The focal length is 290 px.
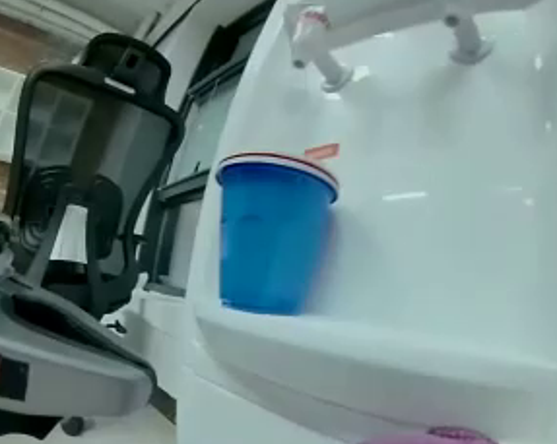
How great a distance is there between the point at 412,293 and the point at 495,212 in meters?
0.06

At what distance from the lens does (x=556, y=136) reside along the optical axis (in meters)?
0.11

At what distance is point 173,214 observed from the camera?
2197 millimetres

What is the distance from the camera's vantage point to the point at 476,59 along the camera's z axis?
16.6 centimetres

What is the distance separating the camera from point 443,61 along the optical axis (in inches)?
7.29

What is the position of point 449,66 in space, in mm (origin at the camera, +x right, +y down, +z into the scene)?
(104, -113, 180)

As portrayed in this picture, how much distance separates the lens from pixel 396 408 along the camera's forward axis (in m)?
0.09

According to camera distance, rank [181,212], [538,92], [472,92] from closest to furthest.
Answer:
[538,92]
[472,92]
[181,212]

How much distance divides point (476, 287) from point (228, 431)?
0.18 m

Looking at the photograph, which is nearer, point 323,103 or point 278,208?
point 278,208

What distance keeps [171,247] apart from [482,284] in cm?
218.9

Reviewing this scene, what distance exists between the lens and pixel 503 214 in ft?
0.39

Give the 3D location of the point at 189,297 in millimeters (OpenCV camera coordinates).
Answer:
(-75, 58, 246)

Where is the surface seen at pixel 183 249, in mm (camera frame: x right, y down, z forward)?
(-617, 155, 2005)

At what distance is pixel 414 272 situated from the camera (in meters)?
0.14

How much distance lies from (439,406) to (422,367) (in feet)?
0.06

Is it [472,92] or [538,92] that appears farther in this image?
[472,92]

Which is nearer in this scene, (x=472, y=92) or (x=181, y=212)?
(x=472, y=92)

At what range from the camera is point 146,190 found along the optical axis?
3.481ft

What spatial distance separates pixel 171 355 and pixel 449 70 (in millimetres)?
1038

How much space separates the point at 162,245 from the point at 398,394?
7.464ft

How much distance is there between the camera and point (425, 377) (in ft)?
0.26

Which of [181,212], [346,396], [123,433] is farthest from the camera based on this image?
[181,212]
